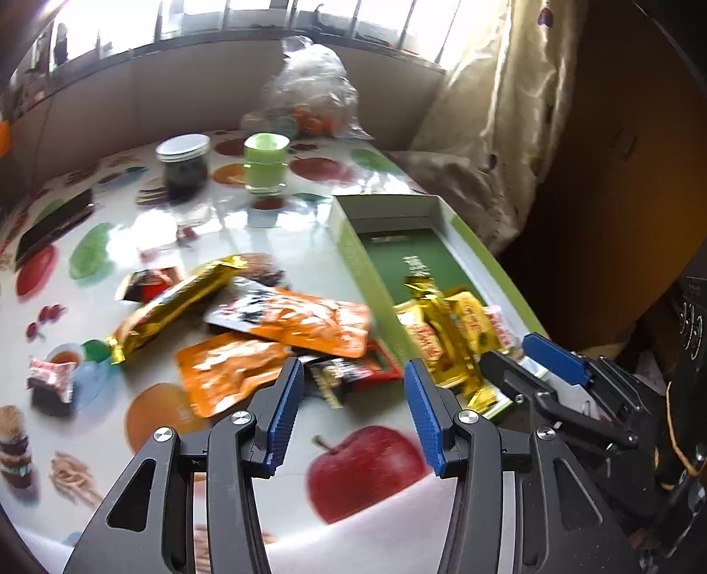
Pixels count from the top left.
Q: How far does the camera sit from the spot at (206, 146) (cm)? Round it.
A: Around 27 cm
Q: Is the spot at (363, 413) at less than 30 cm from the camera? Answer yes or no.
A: Yes
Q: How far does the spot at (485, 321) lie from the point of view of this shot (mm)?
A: Around 225 mm
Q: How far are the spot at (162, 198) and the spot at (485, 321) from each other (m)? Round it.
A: Around 0.39 m
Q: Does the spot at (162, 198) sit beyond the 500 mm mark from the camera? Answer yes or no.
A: No
